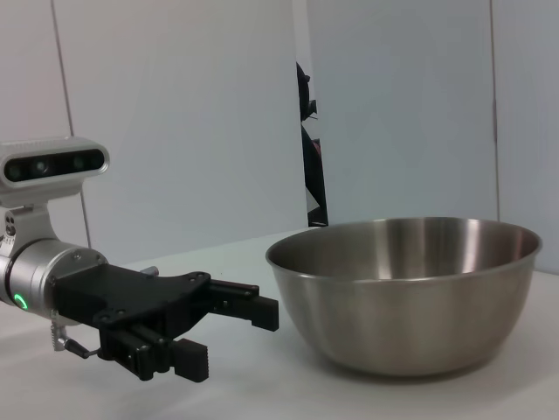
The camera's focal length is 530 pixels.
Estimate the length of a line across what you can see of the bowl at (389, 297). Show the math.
Real size ≈ 17.8 cm
Edge pixels: (281, 297), (526, 297)
Apparent size = 526 - 281 = 245 px
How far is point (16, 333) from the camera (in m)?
0.571
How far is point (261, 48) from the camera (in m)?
0.919
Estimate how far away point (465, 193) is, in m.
0.691
